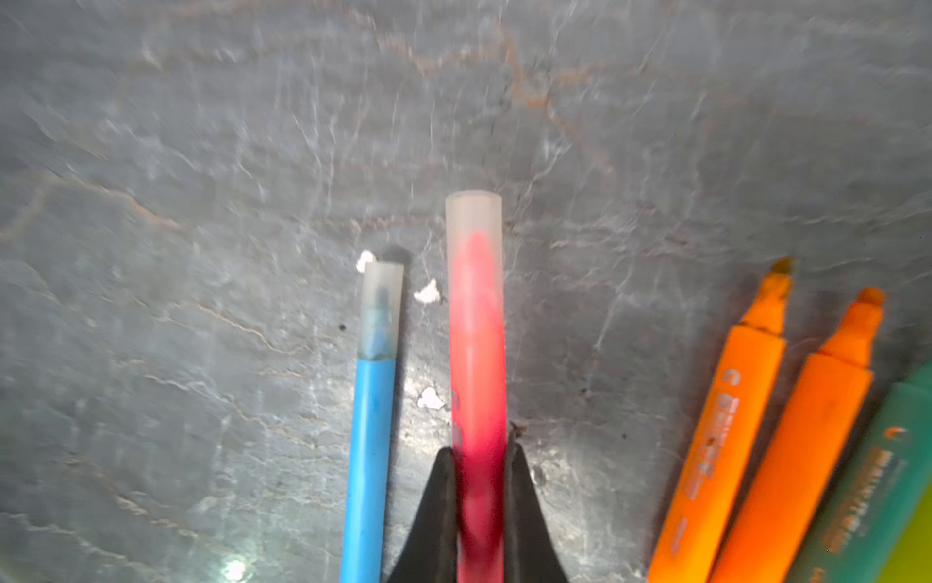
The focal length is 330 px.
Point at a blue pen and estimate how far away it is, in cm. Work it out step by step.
Location: (364, 523)
Endpoints: (353, 421), (390, 424)
Apparent size = √((390 - 353)² + (424 - 421)²) = 37 px
Physical size ≈ 1.4 cm
Depth = focal length · physical size / apparent size = 330 · 1.4 / 37 = 12.5 cm
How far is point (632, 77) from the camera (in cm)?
12.8
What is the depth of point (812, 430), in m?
0.109
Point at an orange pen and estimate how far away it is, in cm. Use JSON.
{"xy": [833, 383], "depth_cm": 10.9}
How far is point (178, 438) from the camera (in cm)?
15.0
